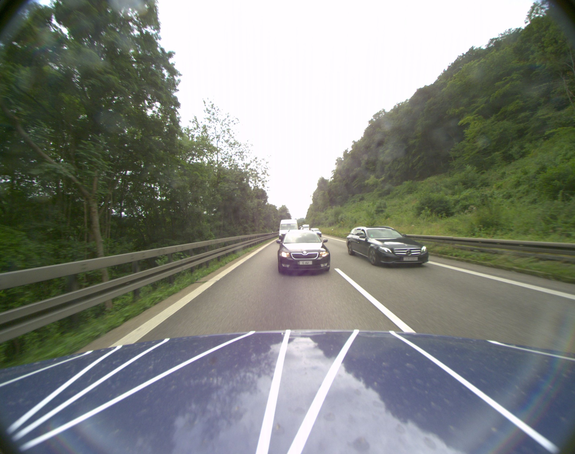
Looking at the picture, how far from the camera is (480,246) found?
7545mm

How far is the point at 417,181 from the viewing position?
7544 centimetres

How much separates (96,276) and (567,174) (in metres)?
32.6

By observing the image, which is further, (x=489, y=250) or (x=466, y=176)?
(x=466, y=176)

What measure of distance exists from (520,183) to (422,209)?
38.9 ft

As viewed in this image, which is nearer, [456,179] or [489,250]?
[489,250]

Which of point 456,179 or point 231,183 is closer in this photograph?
point 231,183

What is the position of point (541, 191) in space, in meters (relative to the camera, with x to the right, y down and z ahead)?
(25.61, -3.79, 20.47)

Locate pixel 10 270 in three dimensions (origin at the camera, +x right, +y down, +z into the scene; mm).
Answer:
(-7680, 1126, 5572)

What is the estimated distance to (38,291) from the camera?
8.82ft

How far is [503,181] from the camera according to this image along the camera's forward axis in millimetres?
33678

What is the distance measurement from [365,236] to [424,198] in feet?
102

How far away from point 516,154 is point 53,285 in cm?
6059

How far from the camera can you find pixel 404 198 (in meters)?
67.0

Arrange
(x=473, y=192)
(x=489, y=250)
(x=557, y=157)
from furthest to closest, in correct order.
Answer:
(x=473, y=192), (x=557, y=157), (x=489, y=250)

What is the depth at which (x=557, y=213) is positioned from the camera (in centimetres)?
964

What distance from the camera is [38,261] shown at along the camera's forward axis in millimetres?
6067

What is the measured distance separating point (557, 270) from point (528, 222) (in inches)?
323

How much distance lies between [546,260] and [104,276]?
10744mm

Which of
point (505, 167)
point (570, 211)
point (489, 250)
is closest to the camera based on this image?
point (489, 250)

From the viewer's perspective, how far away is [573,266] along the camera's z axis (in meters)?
5.08

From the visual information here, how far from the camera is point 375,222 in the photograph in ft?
99.1

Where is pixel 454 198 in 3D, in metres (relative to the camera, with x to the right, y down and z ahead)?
(29.81, -5.54, 36.29)
